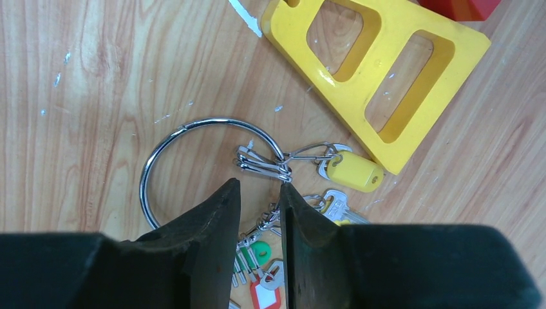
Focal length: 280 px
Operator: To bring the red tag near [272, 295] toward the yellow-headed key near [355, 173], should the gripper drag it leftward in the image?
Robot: no
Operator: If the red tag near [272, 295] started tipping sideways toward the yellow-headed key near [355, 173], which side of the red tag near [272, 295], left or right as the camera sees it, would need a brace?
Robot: right
